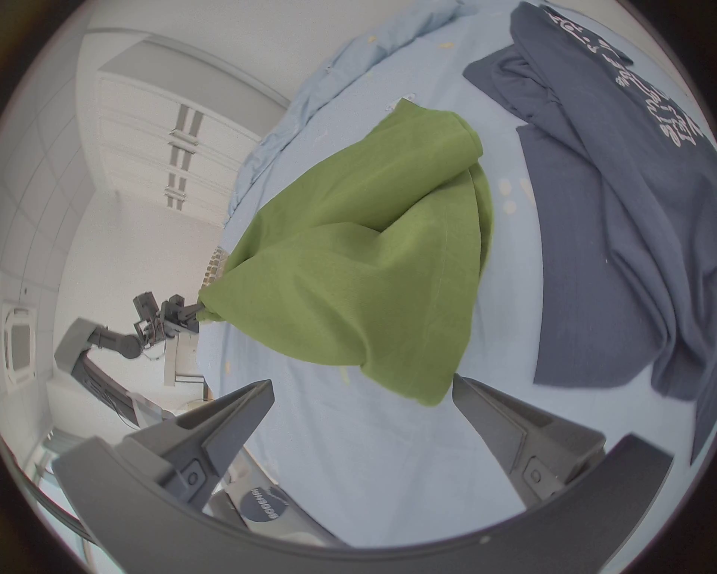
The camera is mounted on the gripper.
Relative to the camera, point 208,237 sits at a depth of 2155 mm.
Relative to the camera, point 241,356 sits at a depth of 360 mm.
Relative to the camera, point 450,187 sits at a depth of 123 mm.
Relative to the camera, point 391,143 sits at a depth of 132 mm.
